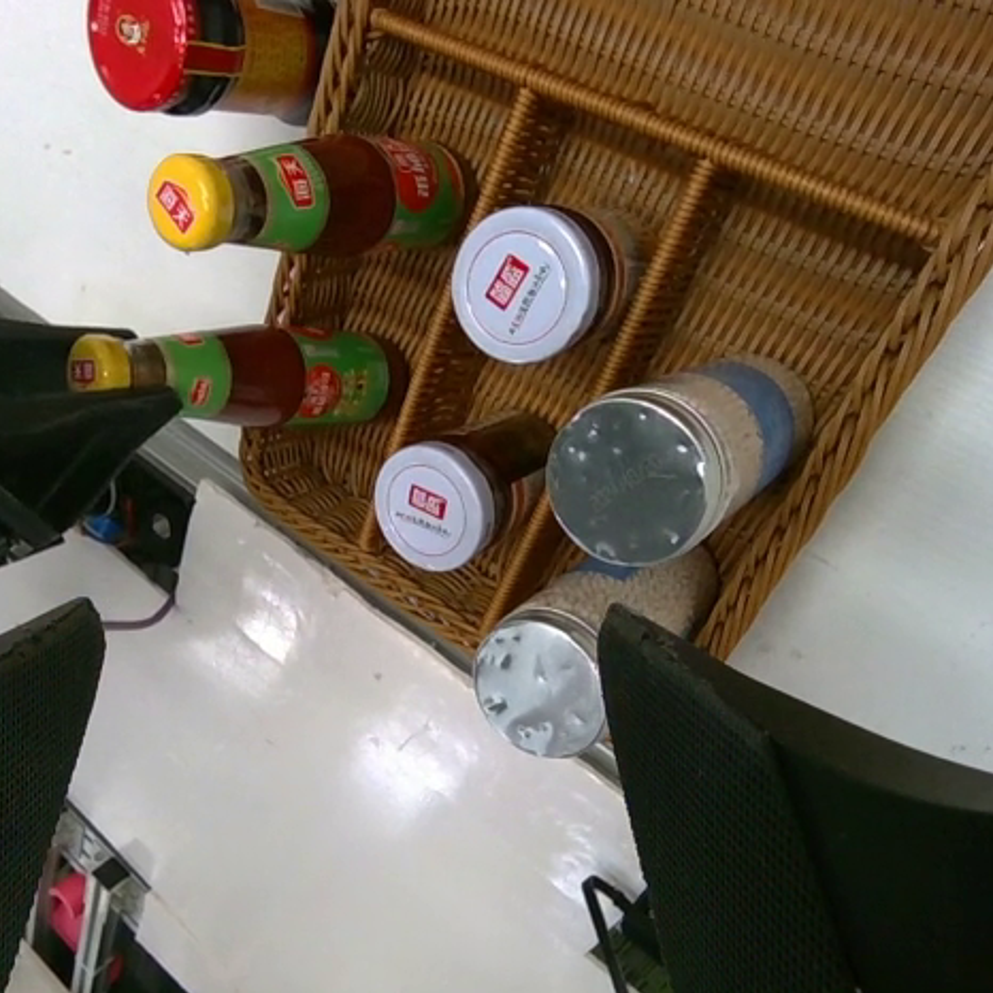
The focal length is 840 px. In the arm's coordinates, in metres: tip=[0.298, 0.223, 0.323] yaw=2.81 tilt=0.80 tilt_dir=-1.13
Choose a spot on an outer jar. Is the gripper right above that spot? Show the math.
Outer jar: pixel (661, 459)
Going straight down, the gripper lands at: (642, 444)
Error right in the image ≈ 0.006 m
Error up in the image ≈ -0.003 m
Image right, in the arm's axes = (cos(yaw), sin(yaw)) = (cos(2.81), sin(2.81)) = (-0.946, 0.326)
Image up, in the arm's axes = (-sin(yaw), cos(yaw)) = (-0.326, -0.946)
Move = error right × image right + error up × image up = 0.006 × (-0.946, 0.326) + (-0.003) × (-0.326, -0.946) = (-0.005, 0.005) m
Goal = tip + move = (0.298, 0.223) + (-0.005, 0.005) = (0.293, 0.228) m
Length of the move = √((-0.005)² + 0.005²) = 0.007 m
Lined up (within 0.02 m)? 0.007 < 0.02, so yes
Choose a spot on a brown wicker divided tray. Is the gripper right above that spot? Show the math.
Brown wicker divided tray: pixel (849, 128)
Going straight down, the gripper lands at: (642, 444)
Error right in the image ≈ 0.022 m
Error up in the image ≈ 0.106 m
Image right, in the arm's axes = (cos(yaw), sin(yaw)) = (cos(2.81), sin(2.81)) = (-0.946, 0.326)
Image up, in the arm's axes = (-sin(yaw), cos(yaw)) = (-0.326, -0.946)
Move = error right × image right + error up × image up = 0.022 × (-0.946, 0.326) + 0.106 × (-0.326, -0.946) = (-0.055, -0.093) m
Goal = tip + move = (0.298, 0.223) + (-0.055, -0.093) = (0.243, 0.130) m
Length of the move = √((-0.055)² + (-0.093)²) = 0.108 m
Lined up (within 0.02 m)? 0.108 ≥ 0.02, so no
